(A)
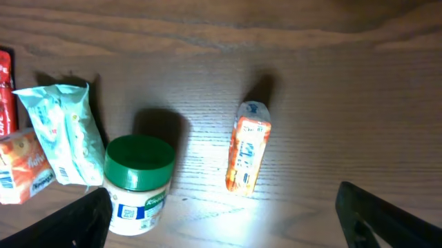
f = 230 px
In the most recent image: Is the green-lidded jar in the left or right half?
left

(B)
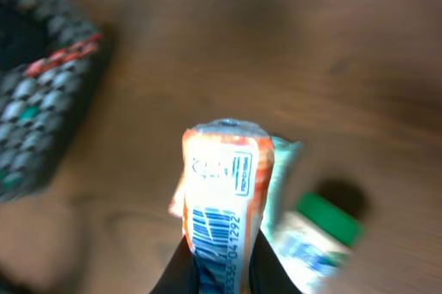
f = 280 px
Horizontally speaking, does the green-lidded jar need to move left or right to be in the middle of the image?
left

